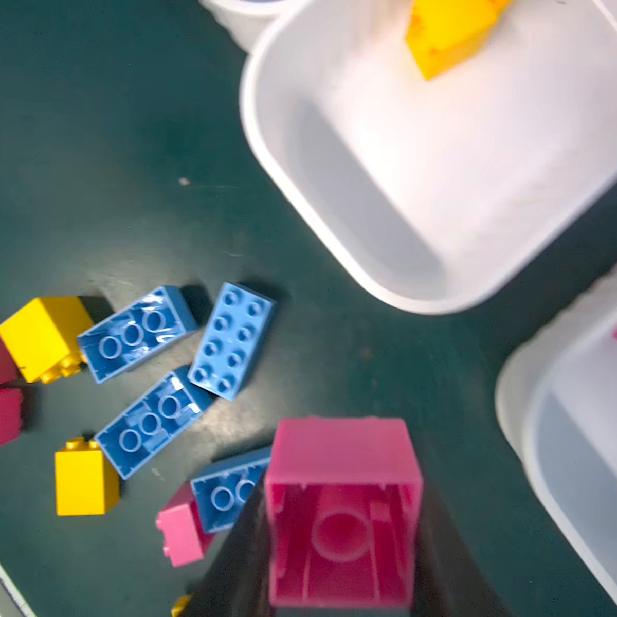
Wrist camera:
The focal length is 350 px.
<question>If the yellow brick seen at 40,330 tows the blue lego seen at 143,328 behind it, which way is the pair heading in the image, left or right?</question>
<answer>left</answer>
<question>Sweeping the yellow brick seen at 40,330 away from the blue lego seen at 143,328 means moving it which way in the image, right or left?</question>
<answer>left</answer>
